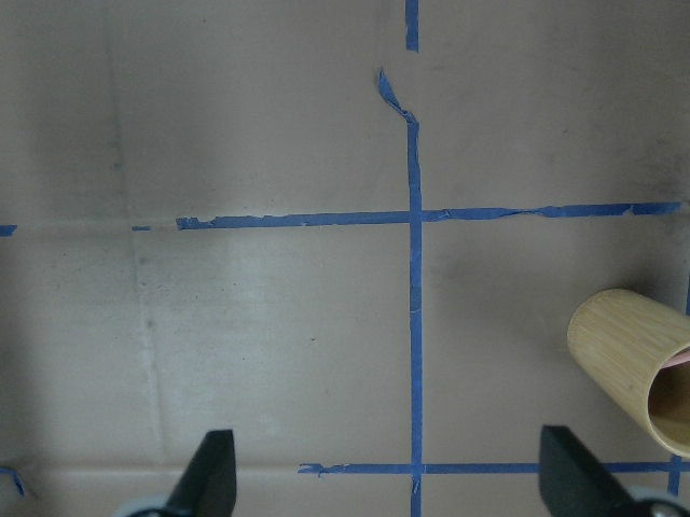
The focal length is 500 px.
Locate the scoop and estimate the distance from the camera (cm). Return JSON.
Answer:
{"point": null, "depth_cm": null}
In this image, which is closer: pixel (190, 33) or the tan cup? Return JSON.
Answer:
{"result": "tan cup"}
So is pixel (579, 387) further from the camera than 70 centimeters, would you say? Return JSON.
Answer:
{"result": false}
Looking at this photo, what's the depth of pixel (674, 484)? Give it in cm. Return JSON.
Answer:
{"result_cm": 45.7}
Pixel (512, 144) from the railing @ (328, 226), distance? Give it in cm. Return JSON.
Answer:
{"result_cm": null}
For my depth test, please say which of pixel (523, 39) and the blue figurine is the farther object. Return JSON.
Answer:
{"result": null}
